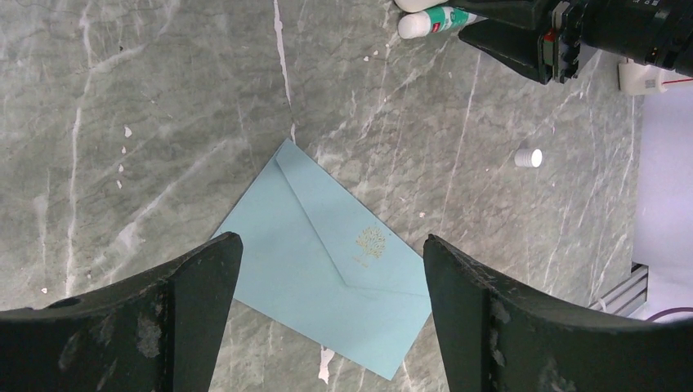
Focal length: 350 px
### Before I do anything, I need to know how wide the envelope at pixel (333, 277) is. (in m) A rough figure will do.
0.11 metres

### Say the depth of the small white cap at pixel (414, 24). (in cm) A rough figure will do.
28 centimetres

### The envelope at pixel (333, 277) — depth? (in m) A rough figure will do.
0.28 metres

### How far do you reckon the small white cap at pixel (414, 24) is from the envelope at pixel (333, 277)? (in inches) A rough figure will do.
8 inches

